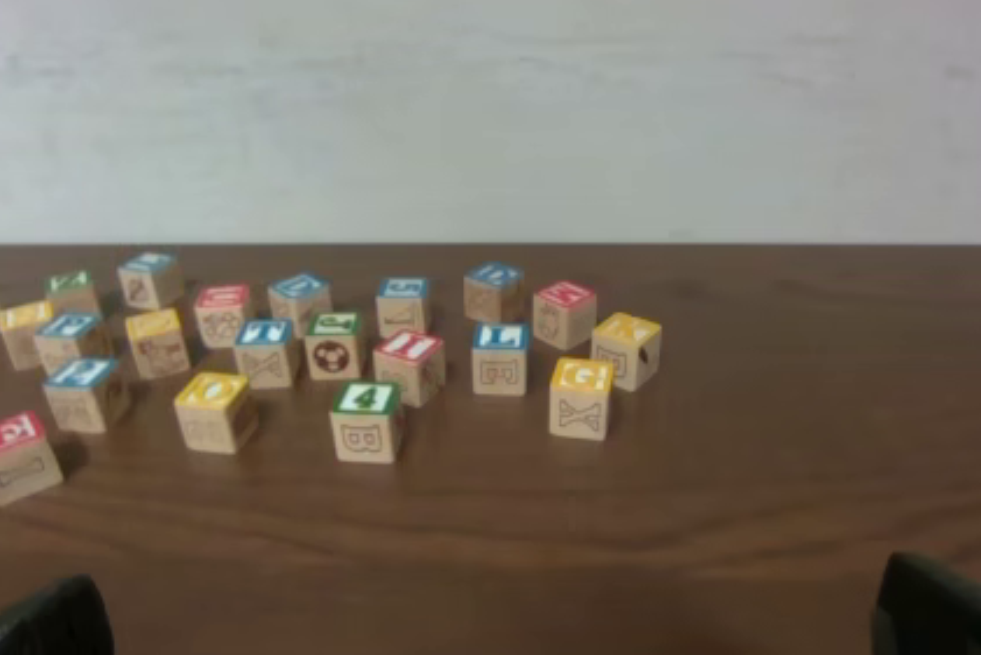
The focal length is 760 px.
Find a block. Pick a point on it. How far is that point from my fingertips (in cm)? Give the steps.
Where the fingertips would meet: at (473, 638), depth ≈ 9.5 cm
Block: at (12, 455), depth ≈ 35.6 cm
Forward = object depth − fingertip depth = 35.6 − 9.5 = 26.1 cm
Right of the fingertips ≈ -21.9 cm
Down from the fingertips ≈ 1.0 cm
Distance = √(forward² + right² + down²) = √(26.1² + (-21.9)² + 1.0²) = 34.1 cm
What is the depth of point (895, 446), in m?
0.383
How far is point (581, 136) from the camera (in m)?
0.575
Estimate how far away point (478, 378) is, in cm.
42.8
